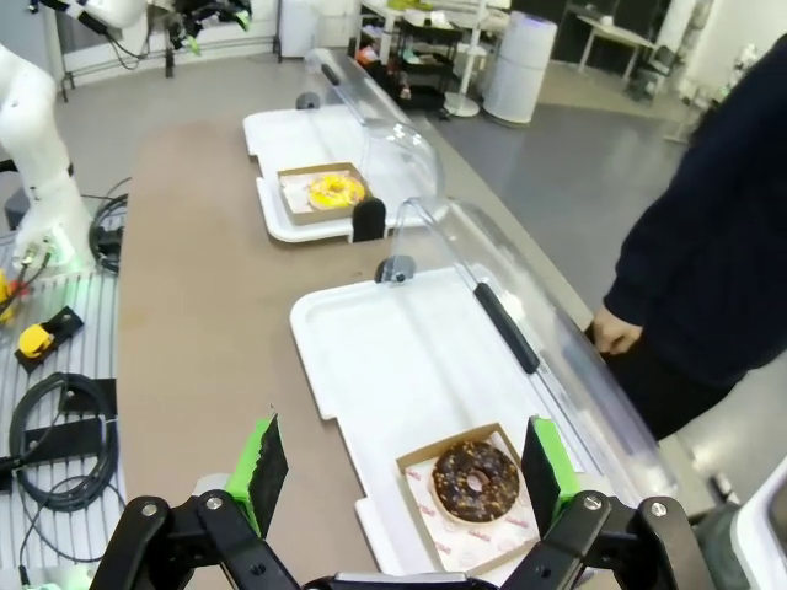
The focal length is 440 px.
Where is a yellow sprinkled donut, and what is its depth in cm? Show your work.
Position in the image: (335, 191)
Edges: (309, 192), (364, 192)
Apparent size = 364 - 309 = 55 px
Real size: about 9.3 cm
Depth = focal length * real size / apparent size = 440 * 9.3 / 55 = 74.4 cm
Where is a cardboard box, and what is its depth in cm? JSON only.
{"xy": [460, 546], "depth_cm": 40.3}
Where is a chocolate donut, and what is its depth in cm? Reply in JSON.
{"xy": [474, 476], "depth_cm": 43.5}
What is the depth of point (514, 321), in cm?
38.9
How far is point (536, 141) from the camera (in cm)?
310.6
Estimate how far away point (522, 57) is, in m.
2.859
